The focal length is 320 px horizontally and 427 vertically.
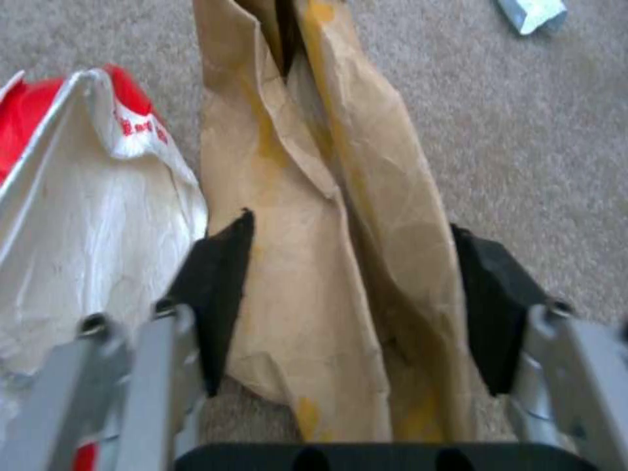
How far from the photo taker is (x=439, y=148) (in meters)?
0.220

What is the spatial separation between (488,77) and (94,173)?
289mm

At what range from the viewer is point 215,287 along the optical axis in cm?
8.7

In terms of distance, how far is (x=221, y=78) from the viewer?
147 millimetres

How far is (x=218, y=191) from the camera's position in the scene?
0.497ft

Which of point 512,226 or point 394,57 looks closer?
point 512,226

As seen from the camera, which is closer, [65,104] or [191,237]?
[65,104]

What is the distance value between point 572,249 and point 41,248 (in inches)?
10.41

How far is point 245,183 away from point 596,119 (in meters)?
0.308

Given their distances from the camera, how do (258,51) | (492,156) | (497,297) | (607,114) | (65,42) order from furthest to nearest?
(607,114) → (492,156) → (65,42) → (258,51) → (497,297)

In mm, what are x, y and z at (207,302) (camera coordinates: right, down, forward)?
(-27, 13, 81)

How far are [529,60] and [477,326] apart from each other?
11.13 inches

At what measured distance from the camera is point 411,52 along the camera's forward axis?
0.261m

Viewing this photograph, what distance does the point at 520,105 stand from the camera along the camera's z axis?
0.260 metres

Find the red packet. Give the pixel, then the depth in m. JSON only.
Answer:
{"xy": [85, 216], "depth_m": 0.105}

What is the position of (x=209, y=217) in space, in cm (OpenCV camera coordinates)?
(-4.9, -0.6, 15.1)

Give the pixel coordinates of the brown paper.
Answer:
[327,216]

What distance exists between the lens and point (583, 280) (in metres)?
0.190

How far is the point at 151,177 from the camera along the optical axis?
13.2cm
